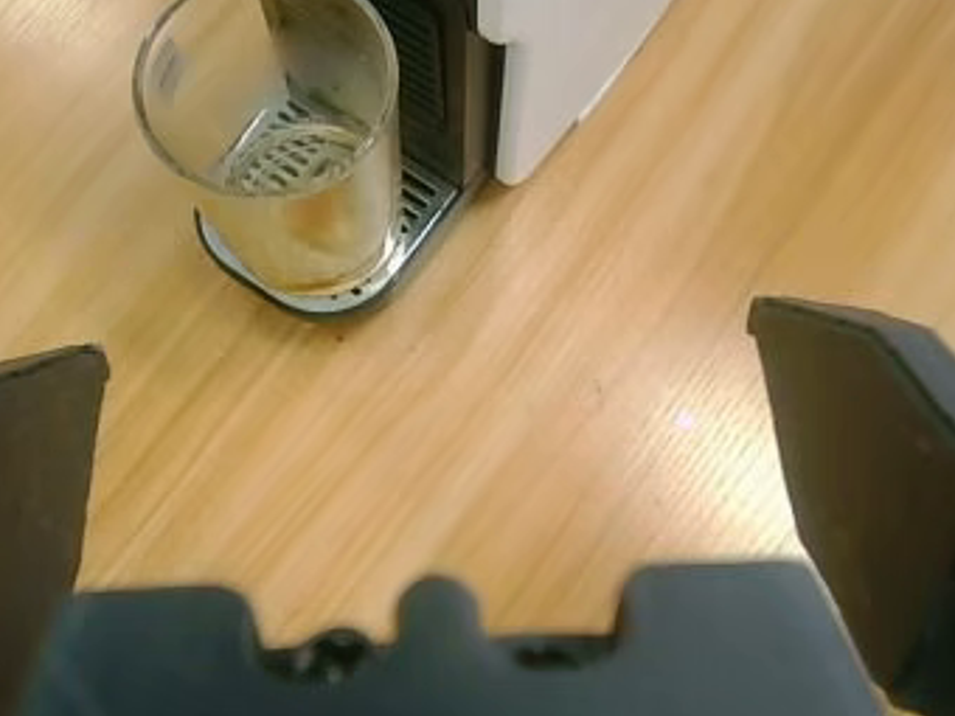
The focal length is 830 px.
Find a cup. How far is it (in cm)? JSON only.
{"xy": [265, 88], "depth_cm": 29.9}
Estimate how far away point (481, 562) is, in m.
0.30
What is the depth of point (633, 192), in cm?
33.5
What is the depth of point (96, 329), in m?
0.33
